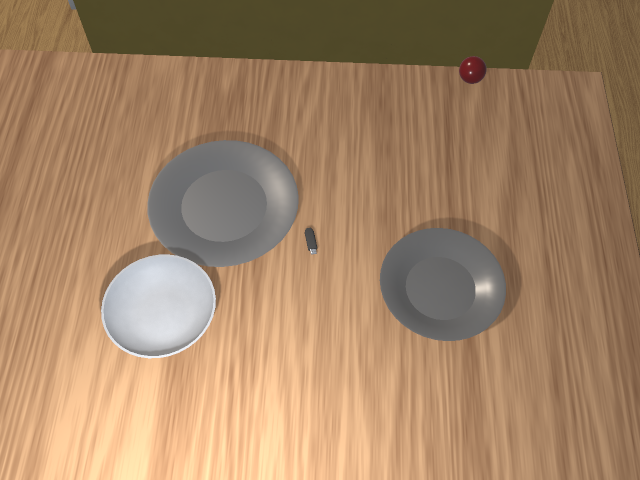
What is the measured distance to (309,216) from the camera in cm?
100.3

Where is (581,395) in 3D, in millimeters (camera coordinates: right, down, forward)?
(326, 194, 877)

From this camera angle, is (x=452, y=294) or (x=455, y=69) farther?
(x=455, y=69)

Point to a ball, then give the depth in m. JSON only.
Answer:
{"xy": [472, 70], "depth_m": 1.097}

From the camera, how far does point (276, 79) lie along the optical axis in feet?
3.713

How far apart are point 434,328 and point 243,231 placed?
0.295 m

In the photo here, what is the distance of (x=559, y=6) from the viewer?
7.061 feet

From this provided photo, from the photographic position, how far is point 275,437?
2.781ft

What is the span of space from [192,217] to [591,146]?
60.9 centimetres

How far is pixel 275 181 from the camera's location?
102.0 cm

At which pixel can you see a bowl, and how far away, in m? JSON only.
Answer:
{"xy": [158, 306], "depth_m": 0.927}

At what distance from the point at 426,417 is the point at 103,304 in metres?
0.431

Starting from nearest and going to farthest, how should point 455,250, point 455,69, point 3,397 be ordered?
point 3,397 < point 455,250 < point 455,69

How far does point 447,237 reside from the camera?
969 millimetres

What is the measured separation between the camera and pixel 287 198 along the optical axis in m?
1.003

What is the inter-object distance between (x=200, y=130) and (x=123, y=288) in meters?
0.288

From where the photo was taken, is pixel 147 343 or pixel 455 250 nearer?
pixel 147 343

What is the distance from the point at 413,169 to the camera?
1.046 m

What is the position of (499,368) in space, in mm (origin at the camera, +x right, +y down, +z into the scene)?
(228, 163, 893)
